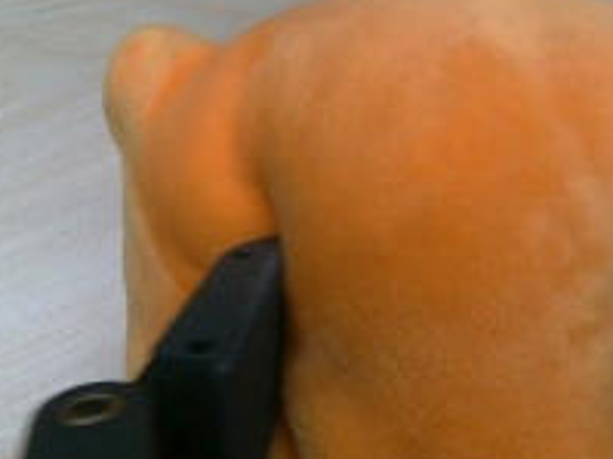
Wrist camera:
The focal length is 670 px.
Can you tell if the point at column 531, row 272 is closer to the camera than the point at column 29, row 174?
Yes.
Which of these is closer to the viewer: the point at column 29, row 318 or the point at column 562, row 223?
The point at column 562, row 223.
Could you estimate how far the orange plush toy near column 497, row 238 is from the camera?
0.088 m.
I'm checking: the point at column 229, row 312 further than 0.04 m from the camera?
Yes.
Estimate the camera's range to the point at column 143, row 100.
0.130 m.
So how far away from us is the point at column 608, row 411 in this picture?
0.081 m.
